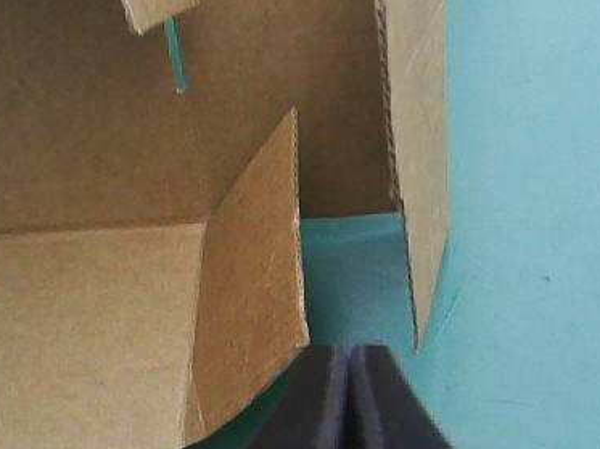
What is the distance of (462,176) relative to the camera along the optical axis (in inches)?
13.97

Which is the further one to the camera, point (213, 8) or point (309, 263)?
point (309, 263)

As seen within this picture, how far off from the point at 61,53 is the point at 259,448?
24.4cm

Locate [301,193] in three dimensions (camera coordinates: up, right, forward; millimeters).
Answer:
(13, 1, 348)

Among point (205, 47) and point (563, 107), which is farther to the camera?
point (563, 107)

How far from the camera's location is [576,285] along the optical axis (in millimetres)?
319

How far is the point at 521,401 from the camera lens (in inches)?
11.71

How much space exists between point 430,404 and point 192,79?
0.154 metres

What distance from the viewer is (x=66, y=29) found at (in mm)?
294

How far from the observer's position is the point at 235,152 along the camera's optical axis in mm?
333

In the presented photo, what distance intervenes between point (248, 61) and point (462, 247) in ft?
0.389

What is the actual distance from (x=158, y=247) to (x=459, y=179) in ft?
0.451

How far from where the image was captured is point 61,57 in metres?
0.301

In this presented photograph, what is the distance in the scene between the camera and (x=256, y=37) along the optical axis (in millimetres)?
296

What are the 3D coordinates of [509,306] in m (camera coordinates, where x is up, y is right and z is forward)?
(-0.033, 0.084, 0.318)

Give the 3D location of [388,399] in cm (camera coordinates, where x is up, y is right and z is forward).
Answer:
(-2.2, 1.1, 10.0)

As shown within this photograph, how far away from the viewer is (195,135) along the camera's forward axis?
1.075 ft

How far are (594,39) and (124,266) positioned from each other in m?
0.250

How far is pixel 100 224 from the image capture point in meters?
0.363

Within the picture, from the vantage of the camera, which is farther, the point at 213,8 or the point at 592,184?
the point at 592,184

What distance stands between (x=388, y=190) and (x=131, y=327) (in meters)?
0.123
